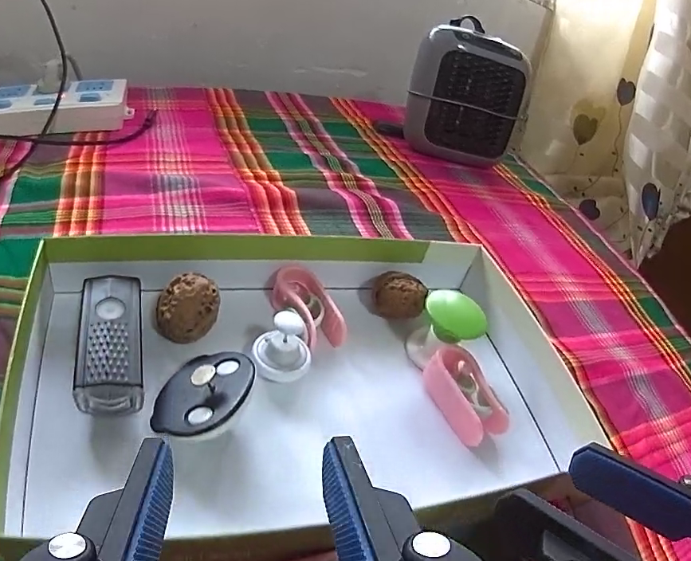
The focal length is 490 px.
[request] From this vantage point, how far off is the point at (427, 480), in cm?
[reply] 19.4 centimetres from the camera.
[request] From this vantage point, how far off is the point at (359, 220), in cm?
[reply] 33.9 centimetres from the camera.
[request] From this vantage point, how far off is the point at (520, 433), in cm?
[reply] 22.6 centimetres from the camera.
[request] From this vantage point, how far off is the point at (296, 191), in cm?
[reply] 34.3 centimetres from the camera.
[request] From this vantage point, how far off is the point at (372, 463), in cm?
[reply] 19.3 centimetres from the camera.
[request] From this vantage point, how far off is the point at (627, 188), in cm?
[reply] 59.6 centimetres from the camera.
